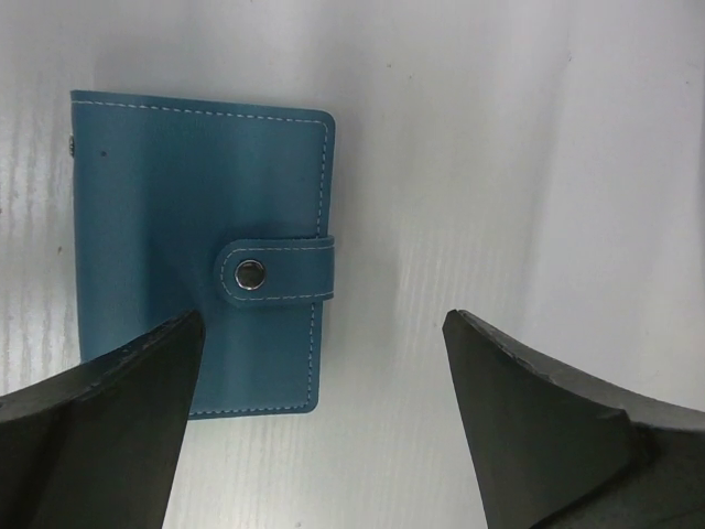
Judge whether pixel (x=366, y=371) lies more than 40 cm away from the camera. (yes/no)
No.
Please tell me the depth of pixel (x=162, y=39) as seen from the camera.
Approximately 14.7 cm.
Give the range difference of pixel (x=642, y=193) relative to pixel (x=166, y=269).
Approximately 7.2 cm.
How far away from the viewer does pixel (x=592, y=185) sit?
Approximately 20.7 cm.
What distance separates pixel (x=581, y=115) from the camera?
Approximately 19.9 cm.
Distance of pixel (x=664, y=310) from camera < 43 cm? (yes/no)
Yes.
How far apart, point to point, are pixel (x=166, y=269) and pixel (x=162, y=39)?
Approximately 7.3 cm.
